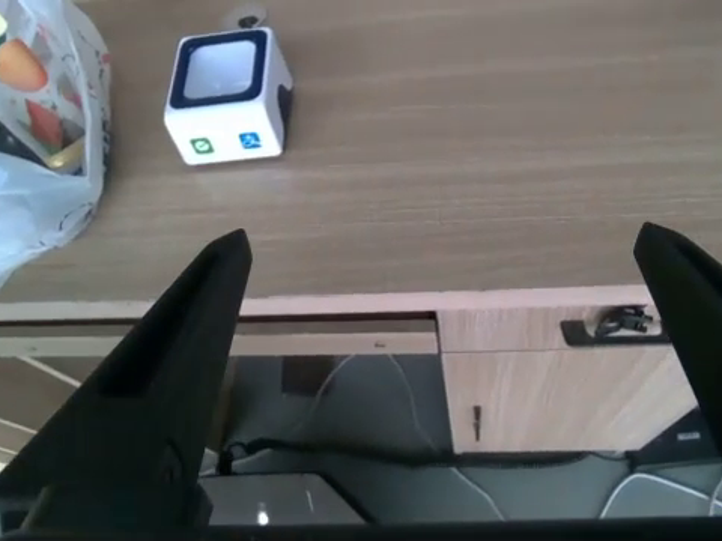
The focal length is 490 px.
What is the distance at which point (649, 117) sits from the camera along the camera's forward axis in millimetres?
422

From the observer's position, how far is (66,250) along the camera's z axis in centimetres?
43.3

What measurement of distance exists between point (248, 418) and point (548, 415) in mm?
627

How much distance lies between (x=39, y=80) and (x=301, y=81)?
238 millimetres

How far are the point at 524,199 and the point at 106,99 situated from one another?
44.5 centimetres

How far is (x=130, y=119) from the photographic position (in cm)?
52.9

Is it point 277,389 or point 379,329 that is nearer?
point 379,329

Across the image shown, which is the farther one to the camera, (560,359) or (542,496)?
(542,496)

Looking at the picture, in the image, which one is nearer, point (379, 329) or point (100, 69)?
point (379, 329)

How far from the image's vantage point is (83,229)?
44.4 centimetres

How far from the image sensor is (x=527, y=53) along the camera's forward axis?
1.631ft

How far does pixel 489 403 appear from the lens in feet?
2.118

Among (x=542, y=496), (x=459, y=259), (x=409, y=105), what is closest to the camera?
(x=459, y=259)

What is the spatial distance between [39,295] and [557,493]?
3.255 ft

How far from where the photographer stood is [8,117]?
47.0 cm

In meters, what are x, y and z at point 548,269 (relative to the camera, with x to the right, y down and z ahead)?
(0.139, -0.001, 0.355)

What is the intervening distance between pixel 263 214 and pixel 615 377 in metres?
0.423

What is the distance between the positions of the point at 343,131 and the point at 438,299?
0.650ft

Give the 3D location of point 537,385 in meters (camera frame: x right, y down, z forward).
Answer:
(0.211, 0.137, 0.571)

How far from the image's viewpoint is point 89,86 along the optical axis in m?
0.504

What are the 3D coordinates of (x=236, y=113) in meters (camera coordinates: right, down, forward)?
(-0.105, -0.135, 0.432)

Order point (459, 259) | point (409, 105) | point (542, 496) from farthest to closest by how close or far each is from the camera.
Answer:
point (542, 496)
point (409, 105)
point (459, 259)

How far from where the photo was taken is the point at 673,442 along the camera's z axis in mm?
957
